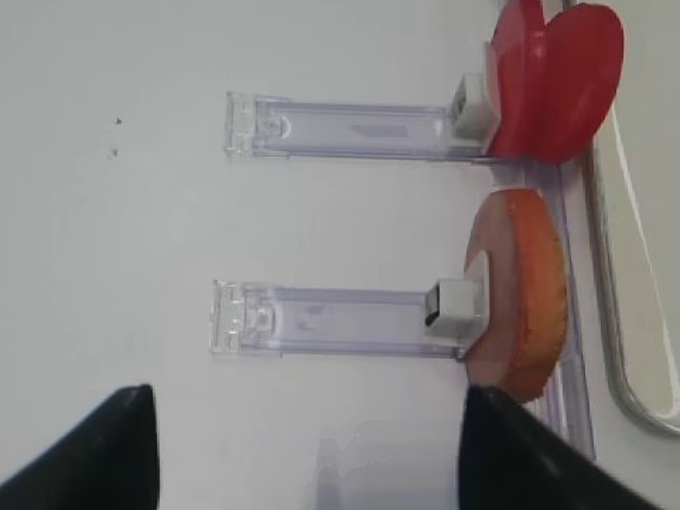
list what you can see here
Two clear plastic strips, two white blocks, a red rounded piece, an orange-brown disc, part of a pale metal-rimmed object and two dark gripper fingers, over a white surface.
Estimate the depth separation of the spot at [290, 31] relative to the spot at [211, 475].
3.7 in
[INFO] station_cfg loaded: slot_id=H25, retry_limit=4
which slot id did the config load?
H25
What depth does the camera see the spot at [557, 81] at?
13.7 in
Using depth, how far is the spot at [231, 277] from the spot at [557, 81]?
7.6 in
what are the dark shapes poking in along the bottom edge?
They look like the robot's own gripper fingers.
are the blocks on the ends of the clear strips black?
No, those blocks are white.
